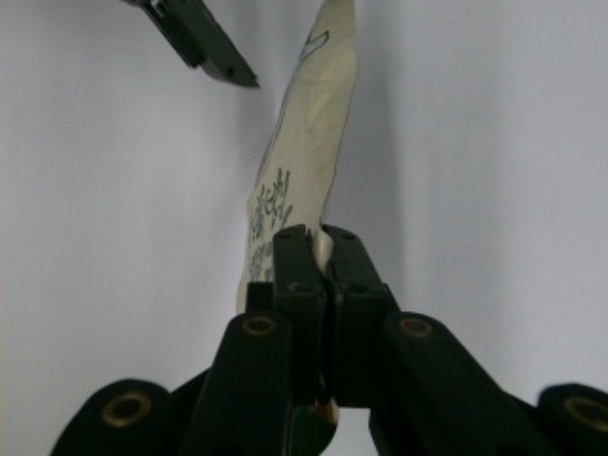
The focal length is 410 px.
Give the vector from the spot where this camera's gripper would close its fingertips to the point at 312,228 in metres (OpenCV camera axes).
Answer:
(0.002, -0.006, -0.004)

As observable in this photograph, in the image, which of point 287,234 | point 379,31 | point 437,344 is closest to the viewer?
point 437,344

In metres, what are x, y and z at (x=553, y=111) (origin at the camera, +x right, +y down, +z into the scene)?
(0.160, -0.075, 0.278)

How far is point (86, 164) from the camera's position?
24.6 cm

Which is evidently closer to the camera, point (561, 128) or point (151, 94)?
point (151, 94)

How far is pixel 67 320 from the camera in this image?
0.245 metres

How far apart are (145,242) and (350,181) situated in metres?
0.134

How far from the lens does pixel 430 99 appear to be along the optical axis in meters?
0.269

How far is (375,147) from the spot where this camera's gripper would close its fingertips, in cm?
16.9

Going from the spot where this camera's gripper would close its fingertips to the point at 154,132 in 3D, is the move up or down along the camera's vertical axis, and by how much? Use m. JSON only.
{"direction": "up", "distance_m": 0.066}

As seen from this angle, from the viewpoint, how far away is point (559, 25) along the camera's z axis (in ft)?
0.912

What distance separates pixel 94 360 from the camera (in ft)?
0.807

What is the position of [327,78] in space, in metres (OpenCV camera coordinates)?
(0.006, -0.041, 0.114)

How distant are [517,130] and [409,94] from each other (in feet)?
0.243

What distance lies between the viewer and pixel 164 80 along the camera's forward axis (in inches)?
9.89

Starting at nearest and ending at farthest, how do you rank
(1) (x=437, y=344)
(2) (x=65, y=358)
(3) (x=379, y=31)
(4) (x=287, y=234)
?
(1) (x=437, y=344)
(4) (x=287, y=234)
(2) (x=65, y=358)
(3) (x=379, y=31)

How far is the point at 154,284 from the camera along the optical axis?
9.84 inches

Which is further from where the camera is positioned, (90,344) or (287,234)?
(90,344)

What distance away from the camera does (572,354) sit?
0.922 ft

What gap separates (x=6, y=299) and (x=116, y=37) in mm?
177

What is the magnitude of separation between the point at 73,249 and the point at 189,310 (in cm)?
8.1

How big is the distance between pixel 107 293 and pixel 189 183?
0.280 feet

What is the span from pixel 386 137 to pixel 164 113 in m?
0.140

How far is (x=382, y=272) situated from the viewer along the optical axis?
265 mm

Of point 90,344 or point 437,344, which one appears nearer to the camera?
point 437,344

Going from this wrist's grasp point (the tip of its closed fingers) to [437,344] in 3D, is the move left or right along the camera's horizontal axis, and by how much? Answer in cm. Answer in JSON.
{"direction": "right", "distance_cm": 2.1}

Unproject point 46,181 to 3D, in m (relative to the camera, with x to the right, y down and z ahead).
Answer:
(-0.160, -0.029, 0.244)
